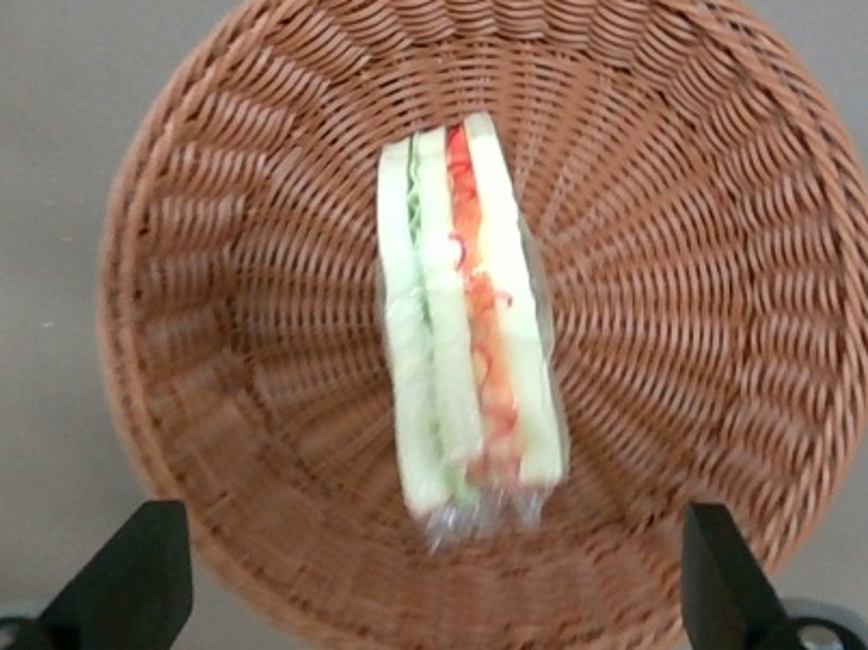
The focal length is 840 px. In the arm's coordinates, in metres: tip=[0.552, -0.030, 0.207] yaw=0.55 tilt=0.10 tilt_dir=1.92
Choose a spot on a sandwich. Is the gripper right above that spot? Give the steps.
Sandwich: at (467, 333)
Spot straight below the gripper: (456, 410)
Gap right in the picture ≈ 0.003 m
Gap up in the picture ≈ 0.020 m
Picture right, in the arm's axes = (cos(yaw), sin(yaw)) = (cos(0.55), sin(0.55)) = (0.853, 0.523)
Picture up, in the arm's axes = (-sin(yaw), cos(yaw)) = (-0.523, 0.853)
Move = gap right × picture right + gap up × picture up = 0.003 × (0.853, 0.523) + 0.020 × (-0.523, 0.853) = (-0.008, 0.019) m
Goal = tip + move = (0.552, -0.030) + (-0.008, 0.019) = (0.544, -0.011) m
Distance to move = √((-0.008)² + 0.019²) = 0.021 m
Lined up (within 0.02 m)? 0.021 ≥ 0.02, so no
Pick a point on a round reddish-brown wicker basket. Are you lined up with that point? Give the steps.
Round reddish-brown wicker basket: at (717, 240)
Spot straight below the gripper: (456, 410)
Gap right in the picture ≈ 0.106 m
Gap up in the picture ≈ 0.042 m
Picture right, in the arm's axes = (cos(yaw), sin(yaw)) = (cos(0.55), sin(0.55)) = (0.853, 0.523)
Picture up, in the arm's axes = (-sin(yaw), cos(yaw)) = (-0.523, 0.853)
Move = gap right × picture right + gap up × picture up = 0.106 × (0.853, 0.523) + 0.042 × (-0.523, 0.853) = (0.068, 0.091) m
Goal = tip + move = (0.552, -0.030) + (0.068, 0.091) = (0.620, 0.061) m
Distance to move = √(0.068² + 0.091²) = 0.114 m
Lined up (within 0.02 m)? 0.114 ≥ 0.02, so no
